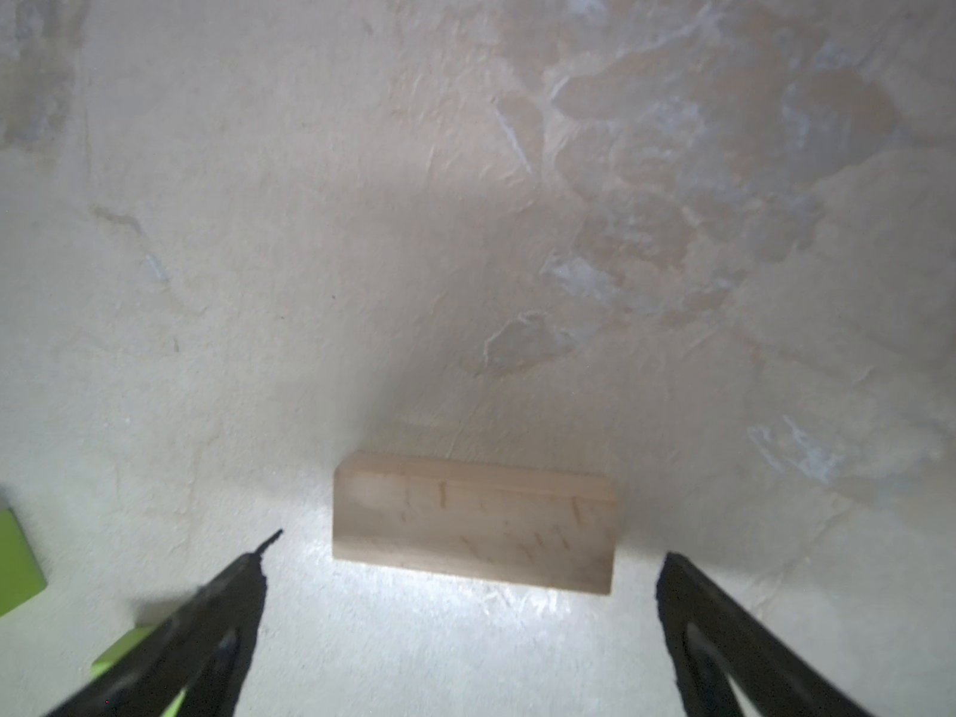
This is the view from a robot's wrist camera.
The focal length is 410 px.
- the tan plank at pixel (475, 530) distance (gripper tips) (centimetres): 1.5
